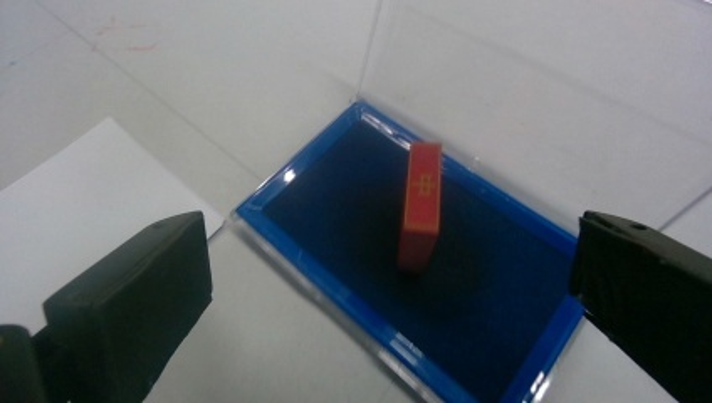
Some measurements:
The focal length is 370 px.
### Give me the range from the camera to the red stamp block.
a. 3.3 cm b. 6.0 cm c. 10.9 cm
c. 10.9 cm

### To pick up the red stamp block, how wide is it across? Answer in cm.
1.1 cm

